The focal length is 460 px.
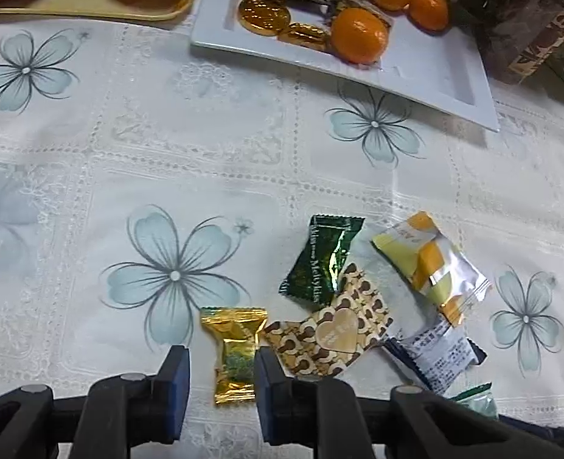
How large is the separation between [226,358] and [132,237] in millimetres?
86

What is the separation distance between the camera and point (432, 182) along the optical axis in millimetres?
315

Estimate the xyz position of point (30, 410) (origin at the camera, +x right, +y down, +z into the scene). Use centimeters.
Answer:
(-5.0, 3.7, 7.6)

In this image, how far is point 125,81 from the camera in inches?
11.00

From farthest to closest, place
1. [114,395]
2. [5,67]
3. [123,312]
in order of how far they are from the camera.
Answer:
[5,67] > [123,312] > [114,395]

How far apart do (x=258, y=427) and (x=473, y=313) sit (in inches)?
6.41

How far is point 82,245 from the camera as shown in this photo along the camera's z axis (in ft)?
0.768

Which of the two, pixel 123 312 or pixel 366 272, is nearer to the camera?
pixel 123 312

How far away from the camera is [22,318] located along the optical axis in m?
0.209

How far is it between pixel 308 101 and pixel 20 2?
240 millimetres

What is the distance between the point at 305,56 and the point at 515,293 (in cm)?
22.7

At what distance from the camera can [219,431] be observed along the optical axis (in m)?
0.217

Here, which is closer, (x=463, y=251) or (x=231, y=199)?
(x=231, y=199)

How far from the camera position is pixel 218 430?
8.56 inches

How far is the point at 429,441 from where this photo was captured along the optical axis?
74 millimetres

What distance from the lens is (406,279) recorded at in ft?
0.920

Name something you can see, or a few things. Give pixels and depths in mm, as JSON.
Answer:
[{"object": "gold candy", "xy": [233, 351], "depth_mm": 221}, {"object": "tray", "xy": [75, 10], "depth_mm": 289}, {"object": "dark green candy", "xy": [321, 255], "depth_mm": 250}, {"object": "brown heart-print packet", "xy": [334, 333], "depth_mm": 234}, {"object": "white-and-navy packet", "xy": [433, 356], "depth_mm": 240}, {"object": "yellow-and-silver packet", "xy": [433, 265], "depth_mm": 266}]

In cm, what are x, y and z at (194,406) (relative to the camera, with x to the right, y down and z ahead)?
(-4.3, 9.1, 21.9)
